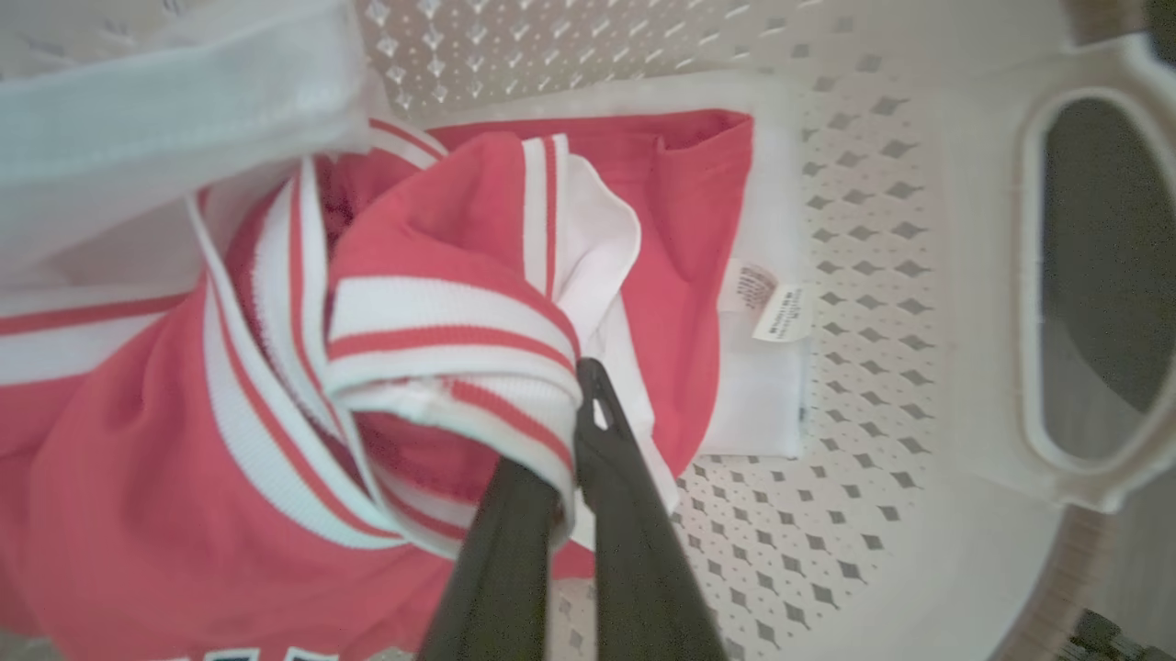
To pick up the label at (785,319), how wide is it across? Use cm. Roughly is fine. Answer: 2 centimeters
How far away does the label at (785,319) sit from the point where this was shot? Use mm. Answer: 186 millimeters
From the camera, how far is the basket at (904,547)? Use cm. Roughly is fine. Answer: 16 centimeters
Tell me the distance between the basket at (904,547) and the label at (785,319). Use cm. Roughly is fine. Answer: 9 centimeters
